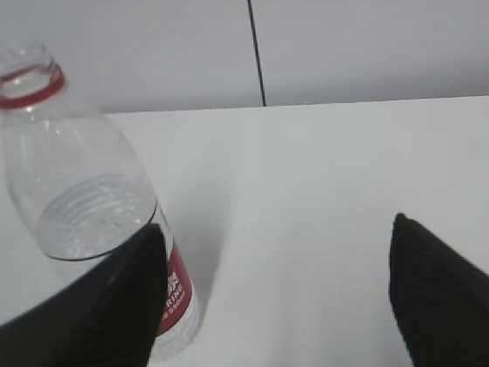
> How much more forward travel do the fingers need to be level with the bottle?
About 3.2 inches along the axis.
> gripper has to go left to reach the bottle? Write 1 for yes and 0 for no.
1
